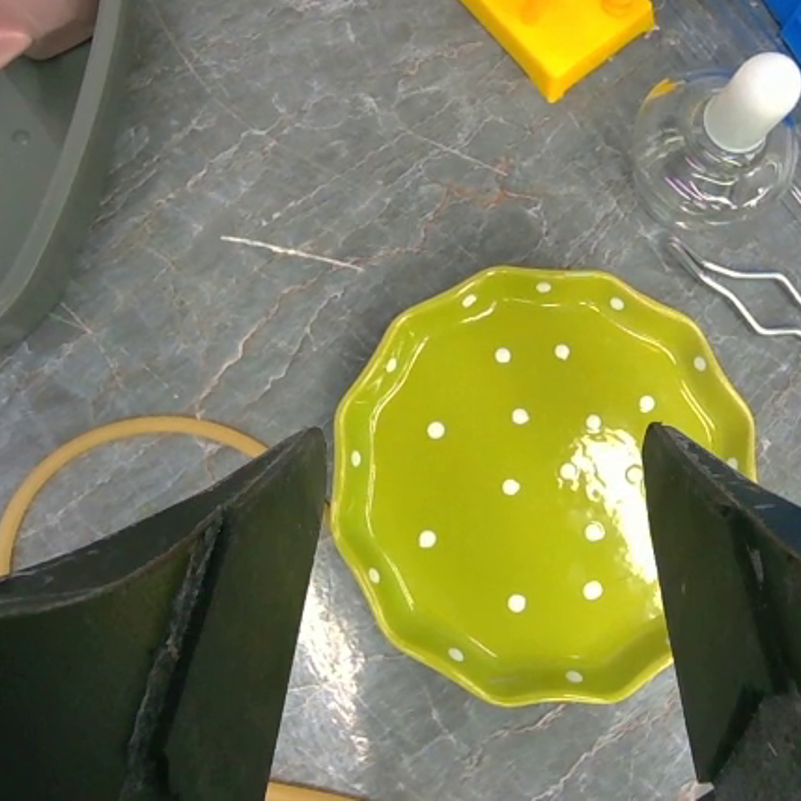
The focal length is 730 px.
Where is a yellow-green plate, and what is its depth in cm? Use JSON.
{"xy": [538, 475], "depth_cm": 33.9}
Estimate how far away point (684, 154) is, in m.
0.329
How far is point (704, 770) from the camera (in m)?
0.109
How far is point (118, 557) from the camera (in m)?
0.084
